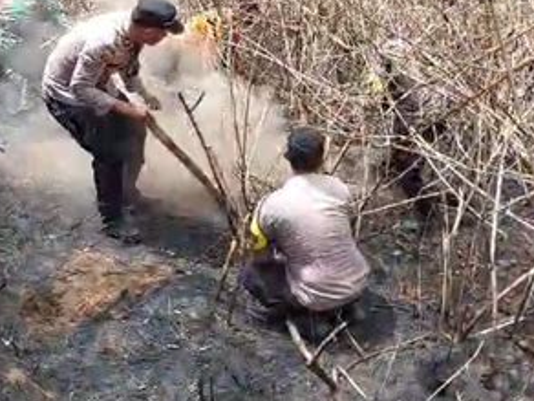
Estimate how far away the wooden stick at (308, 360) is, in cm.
498.8
